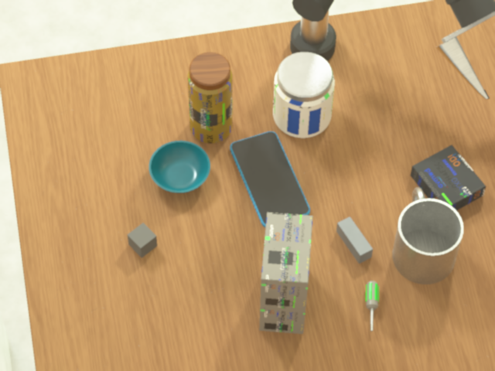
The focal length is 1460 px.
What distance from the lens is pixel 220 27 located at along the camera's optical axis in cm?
343.9

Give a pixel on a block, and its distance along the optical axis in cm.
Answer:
(142, 239), 202.2 cm

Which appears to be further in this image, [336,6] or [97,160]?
[336,6]

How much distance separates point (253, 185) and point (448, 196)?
0.278 meters

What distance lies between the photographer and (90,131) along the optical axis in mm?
2149

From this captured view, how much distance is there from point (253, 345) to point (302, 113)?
0.346 meters

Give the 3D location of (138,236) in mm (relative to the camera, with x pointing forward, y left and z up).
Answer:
(2024, 151, -72)

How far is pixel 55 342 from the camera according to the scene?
6.469ft

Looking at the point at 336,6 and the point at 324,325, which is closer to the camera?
the point at 324,325

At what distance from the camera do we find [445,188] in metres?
2.071

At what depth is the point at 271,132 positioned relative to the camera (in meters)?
2.141

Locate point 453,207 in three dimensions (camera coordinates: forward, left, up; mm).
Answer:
(2067, -293, -31)

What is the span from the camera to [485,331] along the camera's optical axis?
1.986 meters

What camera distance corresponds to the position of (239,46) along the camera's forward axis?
223.2cm

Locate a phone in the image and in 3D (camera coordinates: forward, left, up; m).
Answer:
(268, 176), at (2.101, -0.031, 0.013)

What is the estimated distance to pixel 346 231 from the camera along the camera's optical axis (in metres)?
2.037

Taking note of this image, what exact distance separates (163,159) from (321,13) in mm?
311

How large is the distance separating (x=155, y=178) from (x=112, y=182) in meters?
0.067
